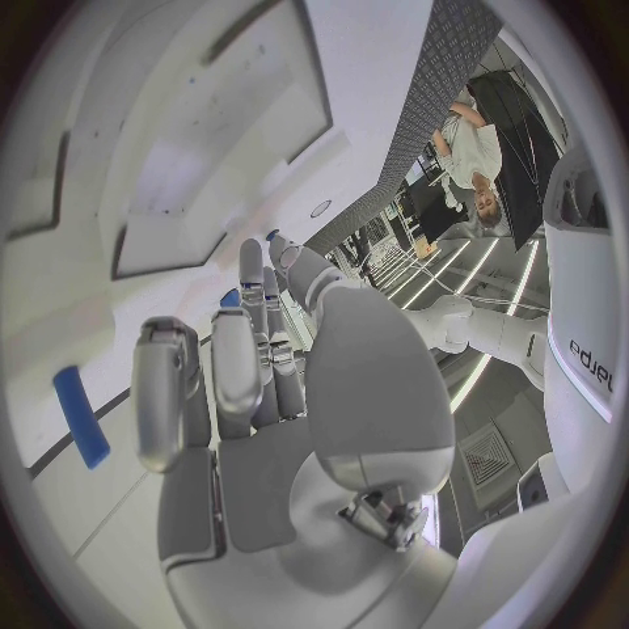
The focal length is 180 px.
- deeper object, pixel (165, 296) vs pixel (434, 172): Pixel (434, 172).
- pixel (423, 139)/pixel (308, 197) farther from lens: Pixel (423, 139).
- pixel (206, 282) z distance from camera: 5 inches.
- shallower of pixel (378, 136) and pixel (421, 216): Pixel (378, 136).
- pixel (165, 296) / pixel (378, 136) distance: 7 inches.
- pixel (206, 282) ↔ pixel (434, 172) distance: 106 inches.
